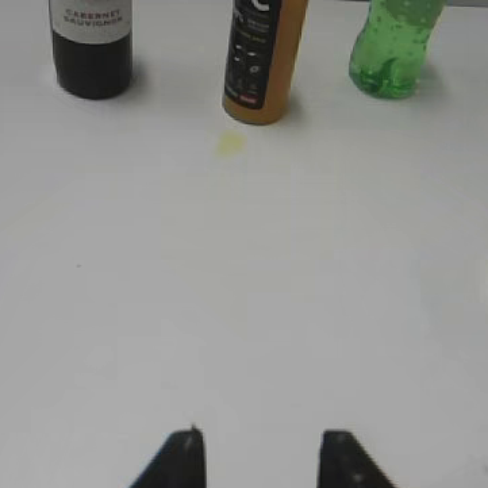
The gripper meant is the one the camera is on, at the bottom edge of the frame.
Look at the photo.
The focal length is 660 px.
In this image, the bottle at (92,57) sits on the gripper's left.
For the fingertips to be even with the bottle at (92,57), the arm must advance 42.3 cm.
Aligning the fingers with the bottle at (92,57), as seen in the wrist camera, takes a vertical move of 7.1 cm up.
